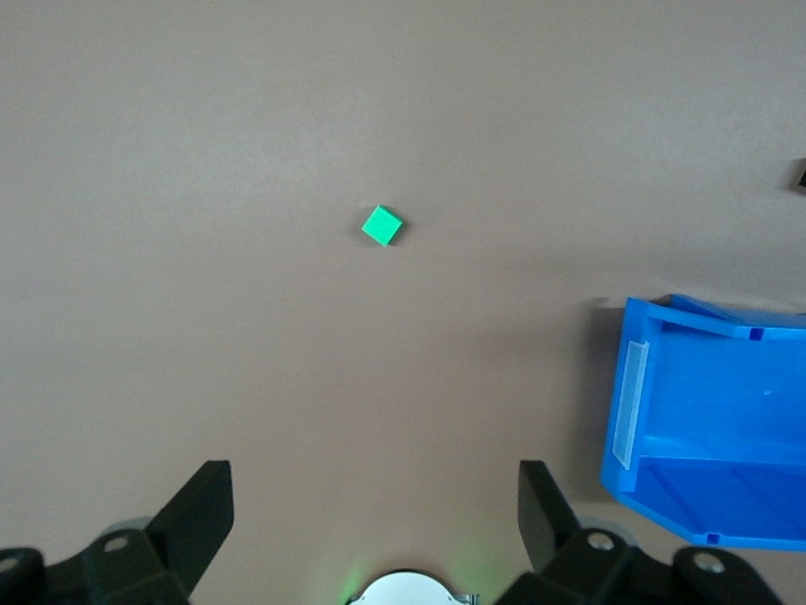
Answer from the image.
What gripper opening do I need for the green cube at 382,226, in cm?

About 3.6 centimetres

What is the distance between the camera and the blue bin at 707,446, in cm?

About 63.9 centimetres

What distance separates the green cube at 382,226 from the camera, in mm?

About 556 millimetres

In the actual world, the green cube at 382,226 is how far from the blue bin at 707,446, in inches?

About 20.2 inches

